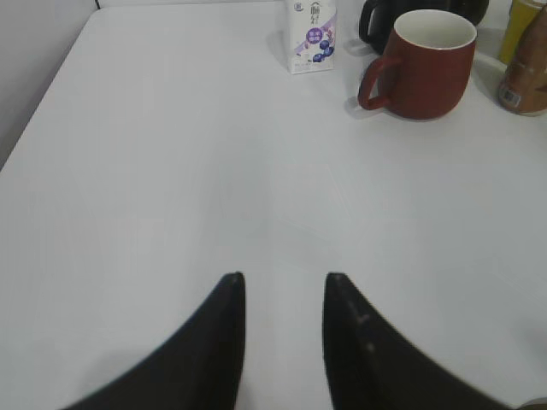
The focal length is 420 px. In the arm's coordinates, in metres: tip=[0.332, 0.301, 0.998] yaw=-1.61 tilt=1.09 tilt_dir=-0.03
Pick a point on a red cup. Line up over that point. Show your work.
Red cup: at (429, 64)
Spot straight below the gripper: below the picture
Error right in the picture ≈ 0.139 m
Error up in the picture ≈ 0.295 m
Picture right, in the arm's axes = (cos(yaw), sin(yaw)) = (cos(-1.61), sin(-1.61)) = (-0.039, -0.999)
Picture up, in the arm's axes = (-sin(yaw), cos(yaw)) = (0.999, -0.039)
Move = error right * picture right + error up * picture up = 0.139 * (-0.039, -0.999) + 0.295 * (0.999, -0.039) = (0.289, -0.150) m
Goal = tip + move = (0.332, 0.301) + (0.289, -0.150) = (0.621, 0.151) m
Distance to move = sqrt(0.289^2 + (-0.150)^2) = 0.326 m
Lined up before moving (within 0.02 m)? 0.326 >= 0.02, so no
